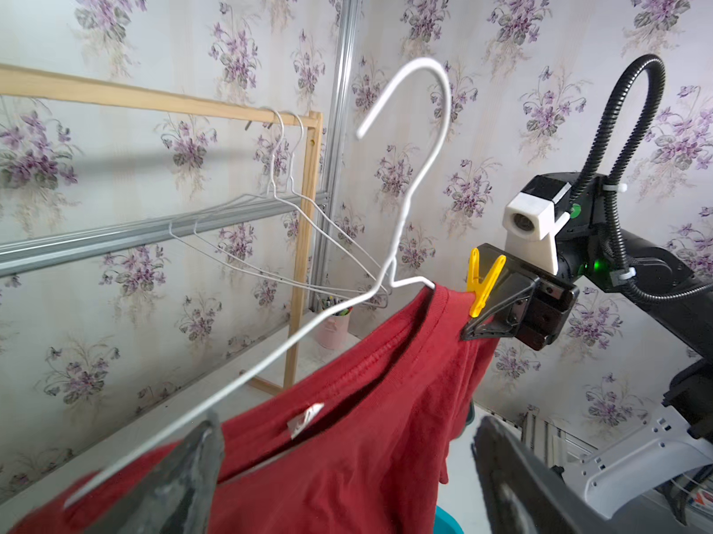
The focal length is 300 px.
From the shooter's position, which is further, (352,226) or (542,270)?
(352,226)

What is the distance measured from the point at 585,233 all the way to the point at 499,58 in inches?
21.43

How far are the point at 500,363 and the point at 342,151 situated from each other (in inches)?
29.22

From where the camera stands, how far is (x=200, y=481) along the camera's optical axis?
0.264 ft

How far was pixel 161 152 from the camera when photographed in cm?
53.9

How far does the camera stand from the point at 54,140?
409 mm

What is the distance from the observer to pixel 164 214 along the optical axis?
0.575 m

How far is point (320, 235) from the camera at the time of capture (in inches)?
40.32

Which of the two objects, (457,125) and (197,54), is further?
(457,125)

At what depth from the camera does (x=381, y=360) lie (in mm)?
198

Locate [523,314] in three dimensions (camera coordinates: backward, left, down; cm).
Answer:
(-29.0, -15.9, 4.3)

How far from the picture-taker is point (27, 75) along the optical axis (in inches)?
6.06

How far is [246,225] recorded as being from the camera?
2.501ft

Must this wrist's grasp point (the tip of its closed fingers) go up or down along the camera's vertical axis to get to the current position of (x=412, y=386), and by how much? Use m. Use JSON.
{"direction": "down", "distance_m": 0.040}

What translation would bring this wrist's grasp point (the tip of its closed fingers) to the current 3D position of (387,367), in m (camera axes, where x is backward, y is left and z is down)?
(-0.113, -0.023, 0.016)

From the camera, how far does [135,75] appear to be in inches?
18.46

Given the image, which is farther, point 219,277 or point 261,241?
point 261,241

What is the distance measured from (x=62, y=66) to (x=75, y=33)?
4.7cm

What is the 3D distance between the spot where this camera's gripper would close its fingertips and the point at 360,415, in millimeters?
111

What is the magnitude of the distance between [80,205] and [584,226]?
0.684 metres

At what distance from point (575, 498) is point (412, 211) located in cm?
83.6

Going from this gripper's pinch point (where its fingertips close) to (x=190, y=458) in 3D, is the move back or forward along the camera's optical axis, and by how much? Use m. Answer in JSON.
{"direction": "back", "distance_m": 0.020}

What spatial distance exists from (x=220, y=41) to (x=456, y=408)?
70.4cm

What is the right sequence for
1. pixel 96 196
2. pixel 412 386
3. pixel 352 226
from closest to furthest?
pixel 412 386 → pixel 96 196 → pixel 352 226

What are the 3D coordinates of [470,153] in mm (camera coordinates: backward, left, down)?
(-753, -283, -266)

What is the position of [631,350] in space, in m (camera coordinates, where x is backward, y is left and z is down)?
(-0.685, -0.613, 0.175)

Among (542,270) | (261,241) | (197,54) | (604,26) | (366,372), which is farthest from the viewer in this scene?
(261,241)
